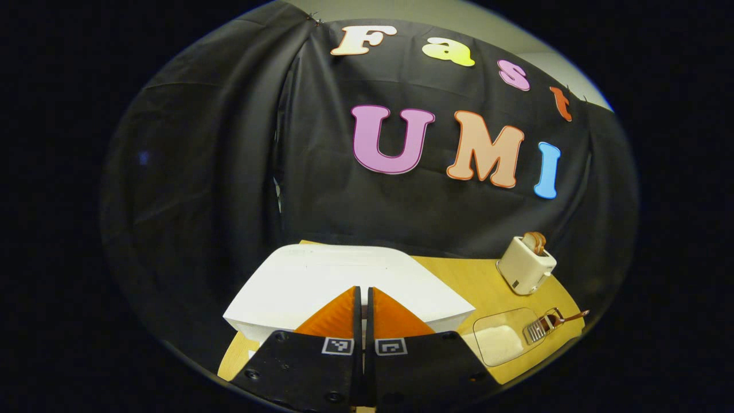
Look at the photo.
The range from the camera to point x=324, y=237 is 73 cm.
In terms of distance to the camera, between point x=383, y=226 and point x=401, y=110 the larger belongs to point x=383, y=226.
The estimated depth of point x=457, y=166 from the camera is 58 cm.
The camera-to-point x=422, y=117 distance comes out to 54 cm.
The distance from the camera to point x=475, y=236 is 68 cm.
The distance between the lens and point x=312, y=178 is 64 cm.
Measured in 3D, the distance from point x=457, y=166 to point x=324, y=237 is 60 cm.
